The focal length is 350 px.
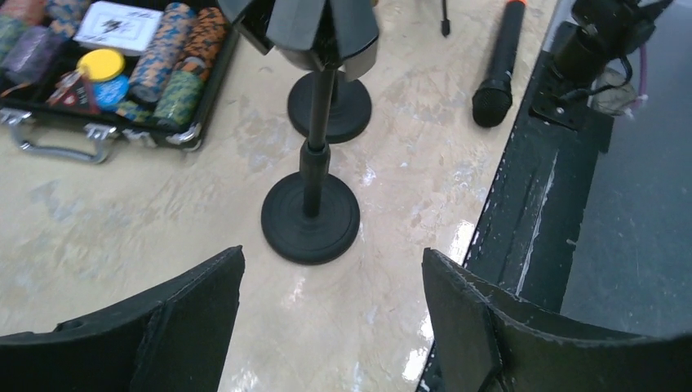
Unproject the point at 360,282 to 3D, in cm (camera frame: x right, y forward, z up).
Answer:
(0.9, 37.8, -8.9)

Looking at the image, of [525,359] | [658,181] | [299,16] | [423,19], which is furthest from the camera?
[423,19]

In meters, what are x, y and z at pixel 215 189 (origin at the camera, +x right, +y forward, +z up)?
(-0.158, 0.406, 0.011)

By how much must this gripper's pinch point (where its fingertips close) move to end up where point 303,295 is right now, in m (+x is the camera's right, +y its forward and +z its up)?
(-0.043, 0.220, -0.077)

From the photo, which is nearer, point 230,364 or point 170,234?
point 230,364

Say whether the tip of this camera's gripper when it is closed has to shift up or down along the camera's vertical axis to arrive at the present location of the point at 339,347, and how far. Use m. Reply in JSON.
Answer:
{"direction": "down", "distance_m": 0.124}

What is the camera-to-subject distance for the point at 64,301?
346mm

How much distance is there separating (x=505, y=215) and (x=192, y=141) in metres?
0.377

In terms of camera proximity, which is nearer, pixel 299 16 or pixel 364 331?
pixel 299 16

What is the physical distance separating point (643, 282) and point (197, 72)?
1.879 ft

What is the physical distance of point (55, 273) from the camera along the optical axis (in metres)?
0.356

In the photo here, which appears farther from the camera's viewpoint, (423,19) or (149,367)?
(423,19)

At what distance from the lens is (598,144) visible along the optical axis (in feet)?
1.524

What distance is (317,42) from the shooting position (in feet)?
0.363

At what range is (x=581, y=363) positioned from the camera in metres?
0.049

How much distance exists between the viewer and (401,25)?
1.747 ft

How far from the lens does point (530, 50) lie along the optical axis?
0.535 m

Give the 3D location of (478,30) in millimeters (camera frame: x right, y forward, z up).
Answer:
(198, 542, 262)

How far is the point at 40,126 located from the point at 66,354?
49.8cm

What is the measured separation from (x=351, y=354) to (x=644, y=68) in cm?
56.7

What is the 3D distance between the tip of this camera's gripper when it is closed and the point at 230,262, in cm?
4.1

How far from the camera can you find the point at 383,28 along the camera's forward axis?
52.7 cm

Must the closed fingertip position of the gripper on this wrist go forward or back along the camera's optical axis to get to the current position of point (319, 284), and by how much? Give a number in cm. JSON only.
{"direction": "forward", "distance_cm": 22.5}

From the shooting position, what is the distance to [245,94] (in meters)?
0.460

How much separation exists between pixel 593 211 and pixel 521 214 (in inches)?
3.65

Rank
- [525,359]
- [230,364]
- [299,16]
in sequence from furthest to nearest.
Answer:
[230,364] > [299,16] > [525,359]

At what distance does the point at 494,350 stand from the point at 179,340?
7.7 cm
